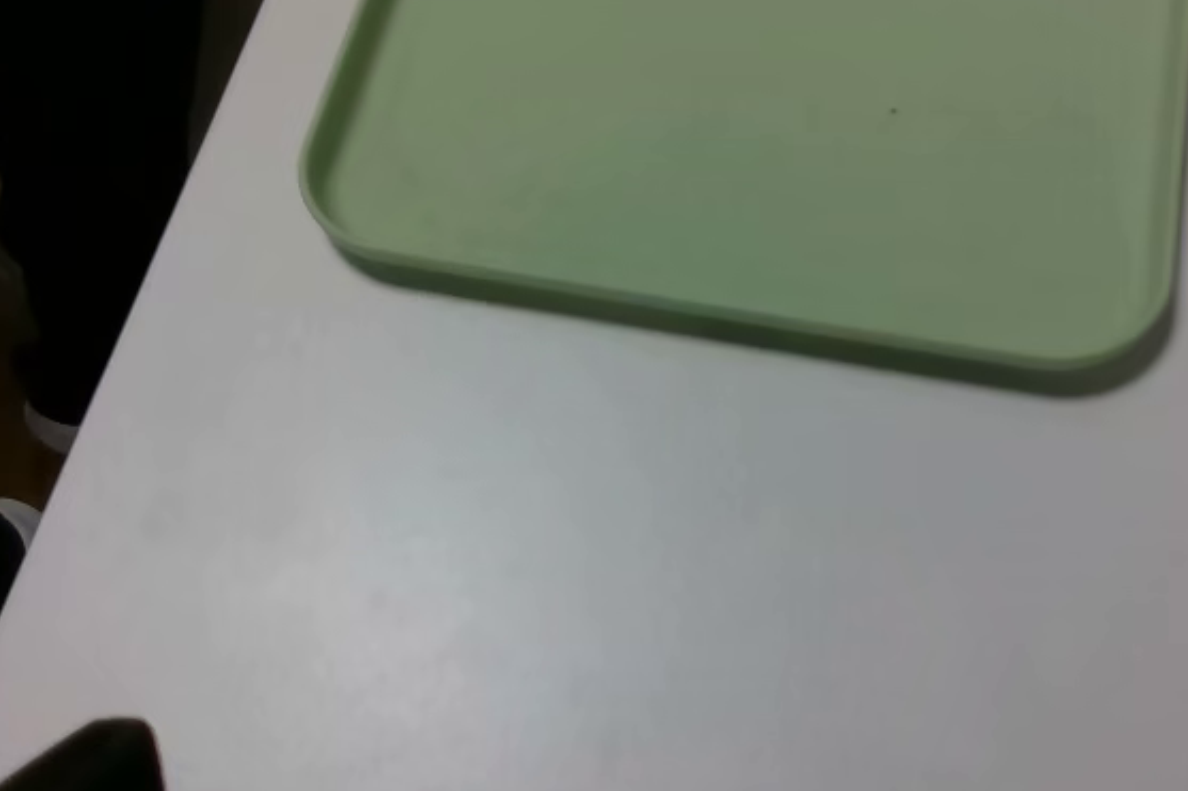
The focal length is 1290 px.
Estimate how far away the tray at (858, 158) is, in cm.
38.8
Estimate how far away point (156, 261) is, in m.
0.40
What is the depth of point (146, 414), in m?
0.38
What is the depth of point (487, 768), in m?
0.34
